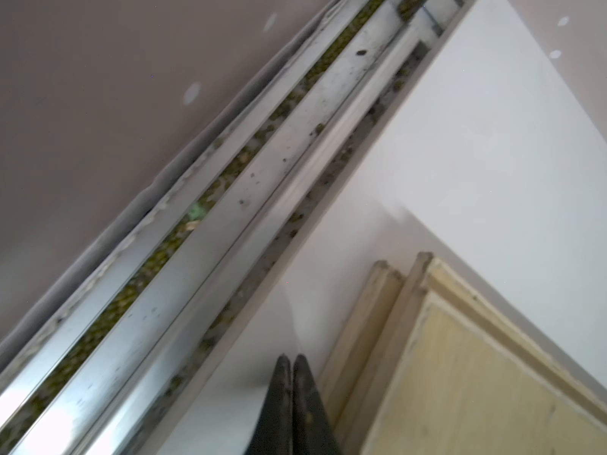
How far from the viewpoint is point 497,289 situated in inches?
5.46

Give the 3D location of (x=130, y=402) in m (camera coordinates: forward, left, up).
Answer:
(0.095, 0.066, -0.063)

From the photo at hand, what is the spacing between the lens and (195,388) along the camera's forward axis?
0.294 feet

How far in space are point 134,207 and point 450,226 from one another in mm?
158

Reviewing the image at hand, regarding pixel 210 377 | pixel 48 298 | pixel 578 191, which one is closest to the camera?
pixel 210 377

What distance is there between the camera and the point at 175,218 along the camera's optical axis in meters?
0.131

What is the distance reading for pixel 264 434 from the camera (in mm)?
63

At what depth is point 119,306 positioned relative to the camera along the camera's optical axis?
121 mm

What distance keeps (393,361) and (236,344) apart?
0.183 ft

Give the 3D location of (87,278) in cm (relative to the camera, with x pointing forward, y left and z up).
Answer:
(11.6, 10.3, -2.3)

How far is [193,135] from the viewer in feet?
0.449

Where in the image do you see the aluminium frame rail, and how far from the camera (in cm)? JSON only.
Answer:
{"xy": [242, 205], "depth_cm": 14.2}

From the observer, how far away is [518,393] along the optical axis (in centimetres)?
11.0

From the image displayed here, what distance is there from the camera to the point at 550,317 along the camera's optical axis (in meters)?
0.151

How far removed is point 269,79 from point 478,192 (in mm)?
131

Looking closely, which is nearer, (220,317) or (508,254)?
(220,317)

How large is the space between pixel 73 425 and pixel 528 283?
0.773 ft

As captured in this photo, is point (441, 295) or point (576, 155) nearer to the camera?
point (441, 295)
